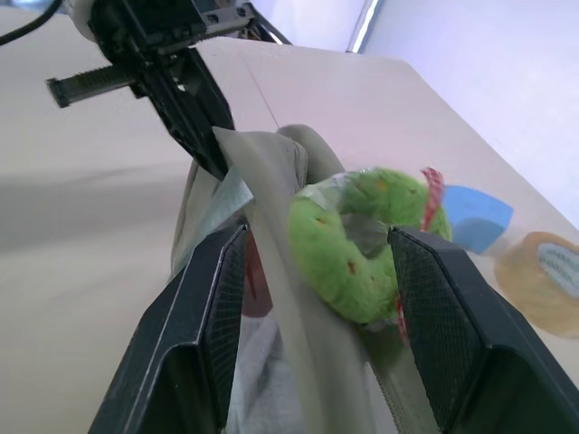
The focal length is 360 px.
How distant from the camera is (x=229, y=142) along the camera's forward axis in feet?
0.520

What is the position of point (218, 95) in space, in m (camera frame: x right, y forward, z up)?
(-0.036, 0.192, 0.066)

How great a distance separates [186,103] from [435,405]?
16.3 centimetres

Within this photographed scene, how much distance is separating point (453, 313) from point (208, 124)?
150 mm

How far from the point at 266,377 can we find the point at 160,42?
7.81 inches

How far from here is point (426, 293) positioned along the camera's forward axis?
0.250 ft

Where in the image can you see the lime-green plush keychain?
(357, 240)

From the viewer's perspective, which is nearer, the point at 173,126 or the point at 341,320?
the point at 341,320

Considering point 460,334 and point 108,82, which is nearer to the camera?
point 460,334

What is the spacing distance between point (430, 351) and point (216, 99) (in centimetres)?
16.2

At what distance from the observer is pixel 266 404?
0.214 metres

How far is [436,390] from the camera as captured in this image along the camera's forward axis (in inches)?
2.83

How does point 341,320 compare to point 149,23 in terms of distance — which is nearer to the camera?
point 341,320

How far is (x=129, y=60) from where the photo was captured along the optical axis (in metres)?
0.174

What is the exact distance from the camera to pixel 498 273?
1.316 ft

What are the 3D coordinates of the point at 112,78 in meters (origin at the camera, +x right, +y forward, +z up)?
(-0.086, 0.176, 0.069)

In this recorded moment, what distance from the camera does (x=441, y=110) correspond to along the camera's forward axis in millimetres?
720

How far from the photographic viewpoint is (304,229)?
0.108 metres
